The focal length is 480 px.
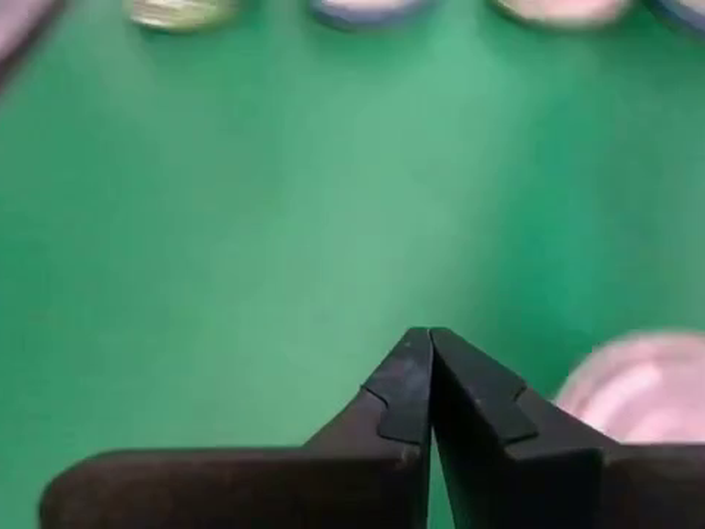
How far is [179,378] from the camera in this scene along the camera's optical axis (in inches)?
7.08

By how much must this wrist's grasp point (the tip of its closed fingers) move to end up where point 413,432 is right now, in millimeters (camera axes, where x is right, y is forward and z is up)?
(-12, -48, -3)

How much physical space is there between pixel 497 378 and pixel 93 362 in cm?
16.5

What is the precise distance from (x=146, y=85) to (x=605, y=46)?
24.5 cm

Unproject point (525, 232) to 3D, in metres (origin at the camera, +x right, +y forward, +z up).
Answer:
(0.072, 0.193, 0.013)

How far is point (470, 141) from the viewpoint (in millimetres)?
219

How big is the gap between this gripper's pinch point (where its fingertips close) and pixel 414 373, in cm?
3.0

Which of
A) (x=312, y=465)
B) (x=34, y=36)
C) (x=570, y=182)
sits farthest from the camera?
(x=34, y=36)

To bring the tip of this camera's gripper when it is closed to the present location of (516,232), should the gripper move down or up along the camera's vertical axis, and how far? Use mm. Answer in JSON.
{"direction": "up", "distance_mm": 32}

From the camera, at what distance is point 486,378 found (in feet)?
0.251

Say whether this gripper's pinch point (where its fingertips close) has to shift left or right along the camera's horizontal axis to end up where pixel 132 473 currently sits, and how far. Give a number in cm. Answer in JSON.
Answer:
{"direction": "left", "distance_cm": 3.5}

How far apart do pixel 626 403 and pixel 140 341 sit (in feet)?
0.584

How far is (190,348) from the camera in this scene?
0.185 meters

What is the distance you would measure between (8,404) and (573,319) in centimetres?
21.0

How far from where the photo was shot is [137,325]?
19.3 cm

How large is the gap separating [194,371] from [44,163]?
0.140 m

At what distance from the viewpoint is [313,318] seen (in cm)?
18.5

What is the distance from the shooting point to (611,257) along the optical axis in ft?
0.599

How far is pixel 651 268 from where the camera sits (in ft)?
0.585

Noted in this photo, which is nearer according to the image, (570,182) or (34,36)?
(570,182)

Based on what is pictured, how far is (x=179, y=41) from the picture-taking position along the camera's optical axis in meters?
0.278

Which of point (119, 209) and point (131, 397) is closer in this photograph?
point (131, 397)

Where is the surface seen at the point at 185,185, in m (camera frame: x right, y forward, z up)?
(-0.076, 0.224, 0.036)

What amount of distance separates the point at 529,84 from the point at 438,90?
0.046m

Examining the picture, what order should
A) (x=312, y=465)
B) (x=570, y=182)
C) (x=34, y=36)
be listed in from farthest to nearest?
(x=34, y=36)
(x=570, y=182)
(x=312, y=465)

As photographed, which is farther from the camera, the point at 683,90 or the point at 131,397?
the point at 683,90

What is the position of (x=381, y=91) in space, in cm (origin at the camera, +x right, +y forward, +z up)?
(1.5, 24.2, 8.8)
